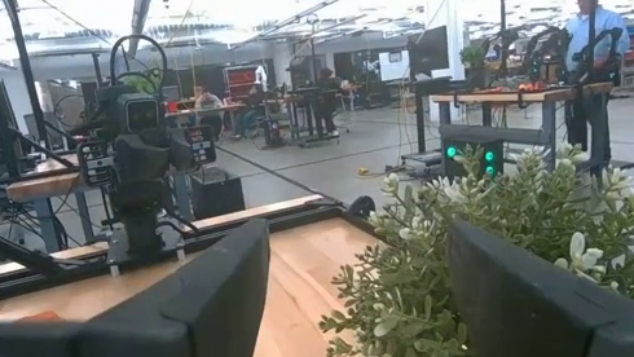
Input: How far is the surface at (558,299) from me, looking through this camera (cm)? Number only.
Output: 7
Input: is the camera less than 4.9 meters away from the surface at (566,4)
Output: yes
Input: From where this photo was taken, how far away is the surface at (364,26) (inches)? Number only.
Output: 199
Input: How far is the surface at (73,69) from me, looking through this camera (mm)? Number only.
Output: 4479
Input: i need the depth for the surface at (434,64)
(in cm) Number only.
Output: 413
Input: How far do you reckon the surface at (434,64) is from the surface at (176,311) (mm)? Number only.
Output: 4389
